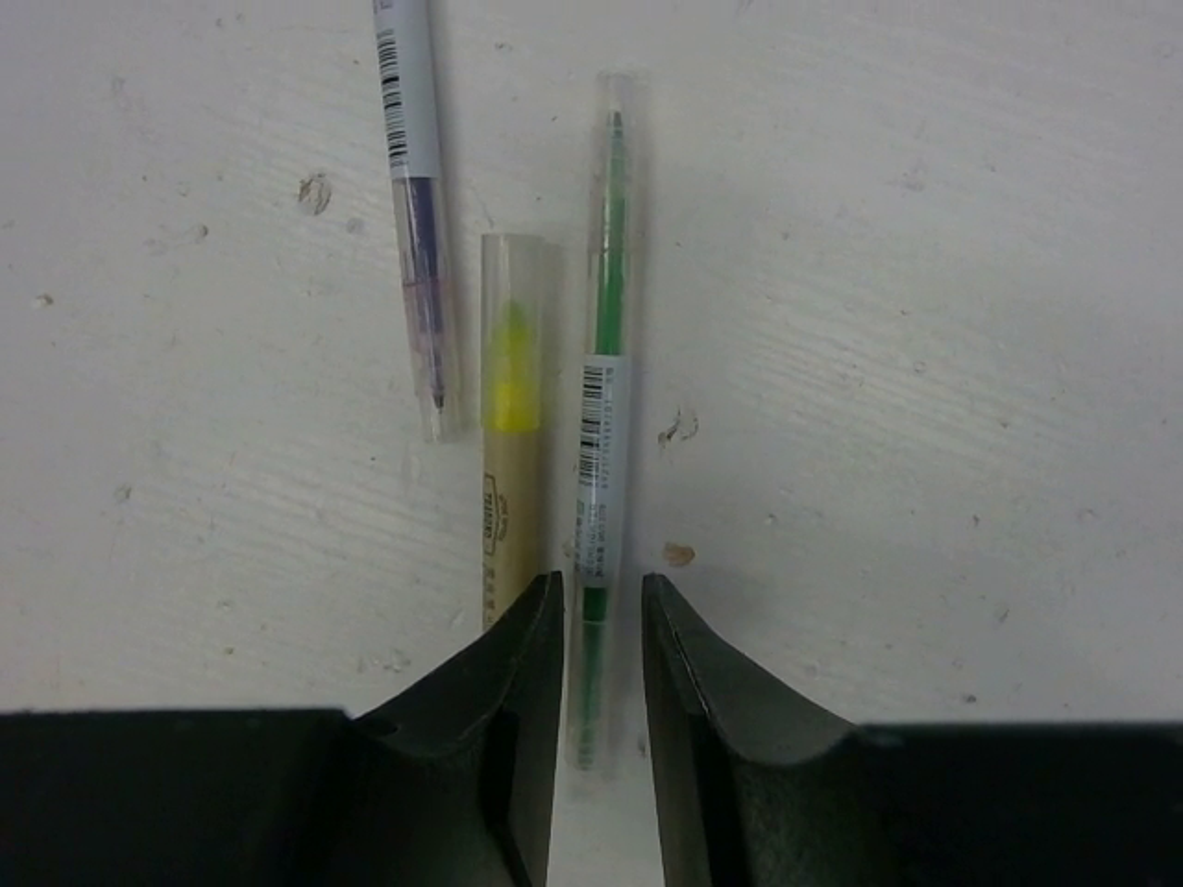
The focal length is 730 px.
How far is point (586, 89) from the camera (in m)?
0.14
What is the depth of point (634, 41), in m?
0.14
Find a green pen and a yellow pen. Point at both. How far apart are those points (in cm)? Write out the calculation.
Green pen: pixel (601, 503), depth ≈ 15.3 cm
Yellow pen: pixel (511, 257), depth ≈ 14.3 cm
Gap across the image ≈ 5.2 cm
Depth gap = 15.3 − 14.3 = 1.0 cm
Straight-line distance = √(gap across the image² + depth gap²) = √(5.2² + 1.0²) = 5.3 cm
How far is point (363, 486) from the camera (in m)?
0.16
